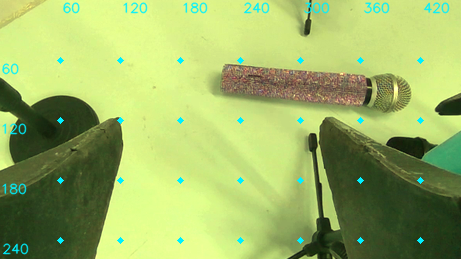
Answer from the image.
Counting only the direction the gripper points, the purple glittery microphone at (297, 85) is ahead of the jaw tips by 7 inches.
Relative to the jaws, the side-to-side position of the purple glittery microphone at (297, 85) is 4 inches to the right.
